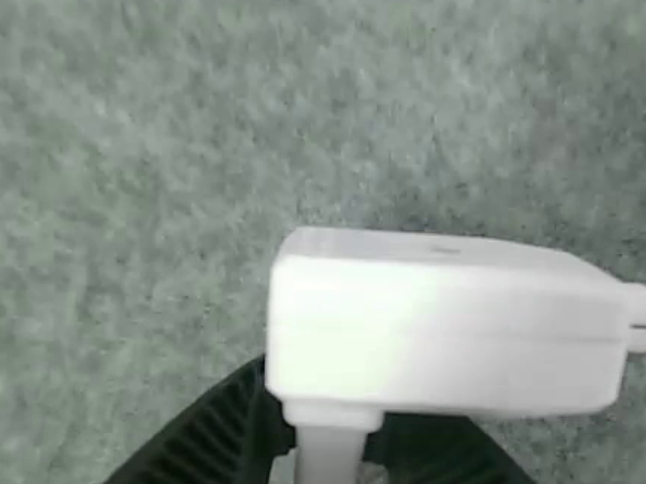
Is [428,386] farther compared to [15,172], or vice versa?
[15,172]

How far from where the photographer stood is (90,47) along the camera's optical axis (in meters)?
0.15

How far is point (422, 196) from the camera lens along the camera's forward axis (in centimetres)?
15.1

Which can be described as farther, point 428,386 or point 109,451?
point 109,451

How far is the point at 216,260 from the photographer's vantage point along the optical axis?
14.5cm

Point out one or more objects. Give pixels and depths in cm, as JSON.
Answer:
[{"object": "socket", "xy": [447, 324], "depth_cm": 8.7}]

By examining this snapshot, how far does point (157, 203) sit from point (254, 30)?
4.3 cm

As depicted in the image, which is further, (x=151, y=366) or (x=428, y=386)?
(x=151, y=366)

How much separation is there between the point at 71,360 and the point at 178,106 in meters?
0.06

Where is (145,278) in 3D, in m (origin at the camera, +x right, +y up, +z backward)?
(-0.036, -0.008, -0.143)

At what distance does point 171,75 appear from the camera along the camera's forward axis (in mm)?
147

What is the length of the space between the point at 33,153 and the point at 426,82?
8.5 cm

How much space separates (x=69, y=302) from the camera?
0.14 meters

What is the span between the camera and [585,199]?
0.16 metres

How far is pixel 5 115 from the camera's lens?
0.469ft

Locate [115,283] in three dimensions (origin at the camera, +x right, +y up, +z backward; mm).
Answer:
(-42, -9, -142)

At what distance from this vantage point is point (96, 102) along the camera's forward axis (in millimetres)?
145

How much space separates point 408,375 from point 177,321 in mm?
69
